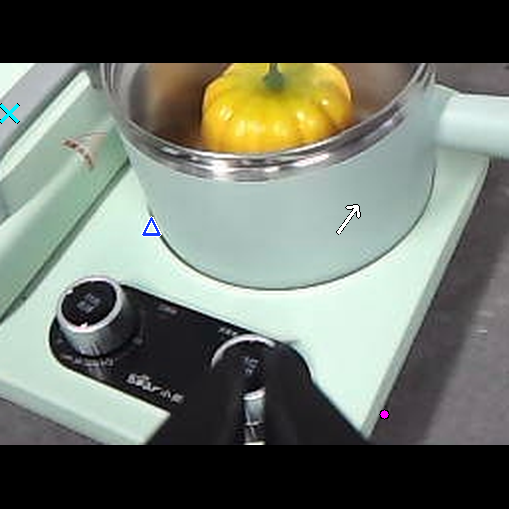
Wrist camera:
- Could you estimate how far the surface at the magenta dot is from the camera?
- 45.2 centimeters
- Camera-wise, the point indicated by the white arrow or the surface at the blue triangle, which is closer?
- the point indicated by the white arrow
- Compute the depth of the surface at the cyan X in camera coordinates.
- 44.6 centimeters
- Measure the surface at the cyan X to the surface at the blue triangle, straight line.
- 9.4 centimeters
